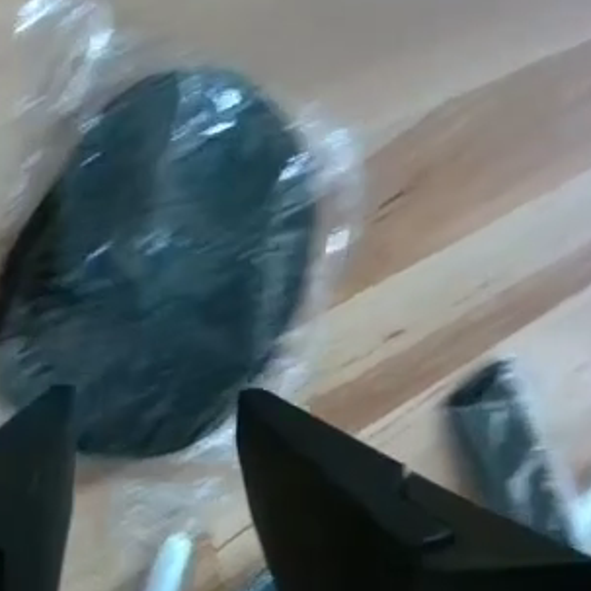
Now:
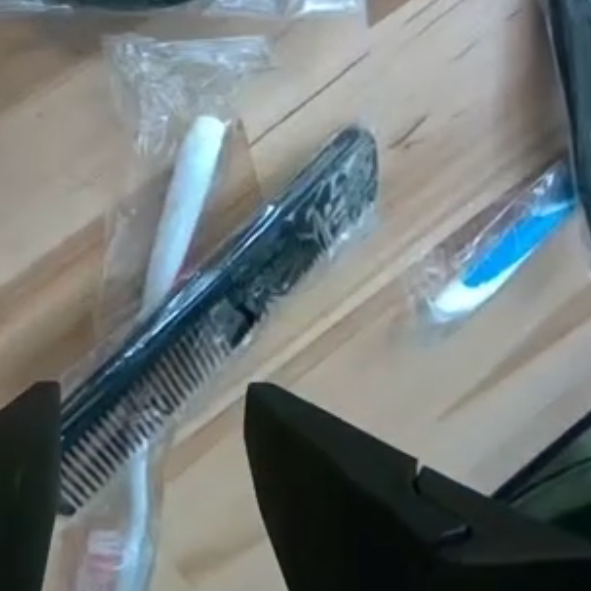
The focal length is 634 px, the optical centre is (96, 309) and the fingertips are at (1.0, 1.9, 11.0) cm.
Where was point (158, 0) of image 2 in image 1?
[142, 456]
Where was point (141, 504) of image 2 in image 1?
out of view
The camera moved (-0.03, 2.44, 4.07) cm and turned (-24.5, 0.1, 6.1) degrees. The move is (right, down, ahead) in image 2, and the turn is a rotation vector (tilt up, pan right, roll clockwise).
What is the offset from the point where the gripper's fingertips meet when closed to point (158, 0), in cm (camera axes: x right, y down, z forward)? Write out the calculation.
Match in image 1: (142, 456)
Lens distortion: small
Without the rotation = (142, 456) rotated by (24.5, -0.1, -6.1) degrees = (141, 175)
Parallax in y = 175 - 0 = 175 px
Pixels from centre = 175 - 309 = -134 px
Depth = (focal length * move down - pixels from centre * move ahead) / parallax = (634 * 2.44 - (-134) * 4.07) / 175 = (1546.96 - (-545.38)) / 175 = 2092.34 / 175 = 12.0 cm
Right of the camera = (x - centre x) * depth / focal length = (158 - 96) * 12.0 / 634 = 1.2 cm
Down from the camera = (y - centre y) * depth / focal length = (0 - 309) * 12.0 / 634 = -5.8 cm
Offset = (right, down, depth) - fingertips = (1.2, -5.8, 12.0) - (1.0, 1.9, 11.0) = (0.2, -7.7, 1.0) cm
Would the fingertips close on that exact spot? no
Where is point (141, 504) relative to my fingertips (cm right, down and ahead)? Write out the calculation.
Match in image 1: out of view, so can't triangulate
Depth ≈ 19.2 cm
Right of the camera = (x - centre x) * depth / focal length = (141 - 96) * 19.2 / 634 = 1.4 cm
Down from the camera = (y - centre y) * depth / focal length = (504 - 309) * 19.2 / 634 = 5.9 cm
Offset = (right, down, depth) - fingertips = (1.4, 5.9, 19.2) - (1.0, 1.9, 11.0) = (0.4, 4.0, 8.2) cm
Would the fingertips close on that exact spot? no
